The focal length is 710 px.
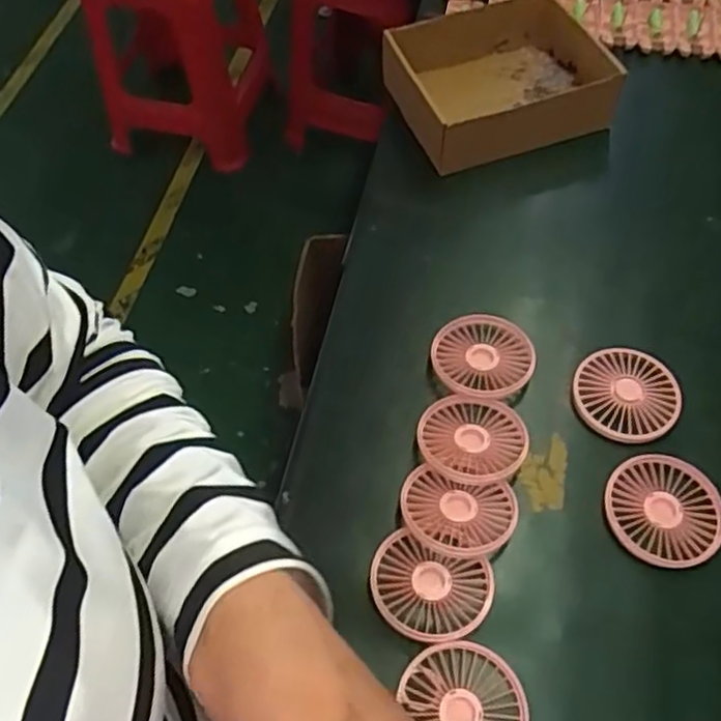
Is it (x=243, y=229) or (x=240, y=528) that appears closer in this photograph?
(x=240, y=528)

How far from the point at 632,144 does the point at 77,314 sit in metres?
0.677

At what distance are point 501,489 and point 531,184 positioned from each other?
0.382 metres

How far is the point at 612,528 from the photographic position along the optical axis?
1.829 feet

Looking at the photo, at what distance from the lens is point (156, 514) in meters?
0.291

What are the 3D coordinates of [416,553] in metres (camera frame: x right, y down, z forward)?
(0.043, 0.148, 0.544)

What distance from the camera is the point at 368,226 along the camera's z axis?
0.735 metres

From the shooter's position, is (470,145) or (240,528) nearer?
(240,528)

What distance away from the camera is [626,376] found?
2.017ft

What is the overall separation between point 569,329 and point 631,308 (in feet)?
0.219

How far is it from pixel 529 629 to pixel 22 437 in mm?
413

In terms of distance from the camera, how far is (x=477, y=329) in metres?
0.651

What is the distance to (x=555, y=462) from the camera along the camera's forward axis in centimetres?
58.6

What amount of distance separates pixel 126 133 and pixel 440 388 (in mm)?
1311

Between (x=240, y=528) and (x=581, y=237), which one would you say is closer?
(x=240, y=528)

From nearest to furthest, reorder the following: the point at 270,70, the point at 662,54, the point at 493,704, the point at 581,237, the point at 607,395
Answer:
the point at 493,704, the point at 607,395, the point at 581,237, the point at 662,54, the point at 270,70

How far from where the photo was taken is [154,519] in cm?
29.0

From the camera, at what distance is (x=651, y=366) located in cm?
61.9

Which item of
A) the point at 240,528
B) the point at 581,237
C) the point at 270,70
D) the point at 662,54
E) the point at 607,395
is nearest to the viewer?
the point at 240,528

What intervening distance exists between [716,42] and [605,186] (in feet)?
0.914

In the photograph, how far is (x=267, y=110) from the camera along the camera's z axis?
5.346 feet

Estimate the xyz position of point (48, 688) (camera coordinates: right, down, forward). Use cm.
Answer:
(-8.7, 9.1, 19.8)

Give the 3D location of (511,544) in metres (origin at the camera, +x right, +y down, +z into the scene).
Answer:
(0.117, 0.142, 0.549)
